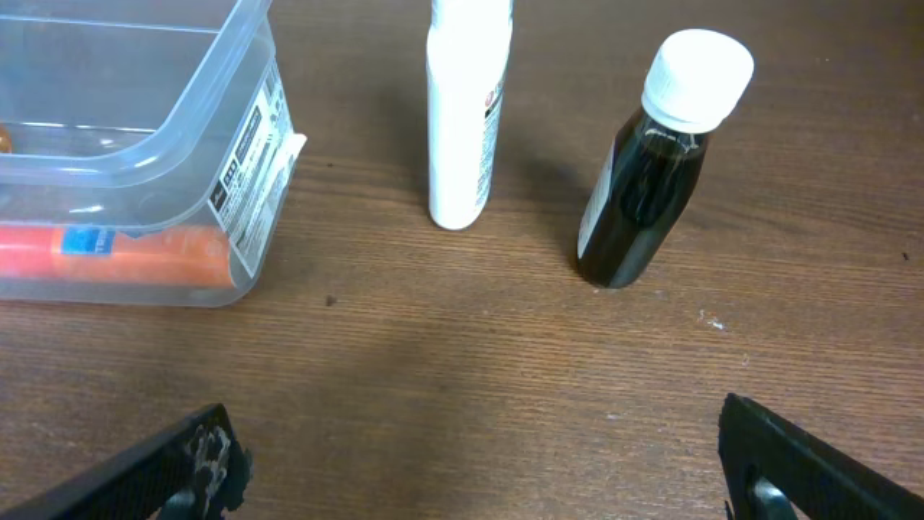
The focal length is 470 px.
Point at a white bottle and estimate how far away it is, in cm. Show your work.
Pixel: (467, 124)
Endpoints: (429, 114), (498, 114)
Span in the image = 498 - 429 = 69 px
Physical span ≈ 2.8 cm
Depth = focal length * physical span / span in the image = 470 * 2.8 / 69 = 19.1 cm
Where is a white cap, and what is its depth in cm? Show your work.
Pixel: (700, 72)
Endpoints: (672, 129), (720, 33)
Span in the image = sqrt((720 - 672)^2 + (129 - 33)^2) = 107 px
Physical span ≈ 3.5 cm
Depth = focal length * physical span / span in the image = 470 * 3.5 / 107 = 15.4 cm
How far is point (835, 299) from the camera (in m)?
0.23
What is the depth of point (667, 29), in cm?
36.9
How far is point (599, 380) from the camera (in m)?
0.20
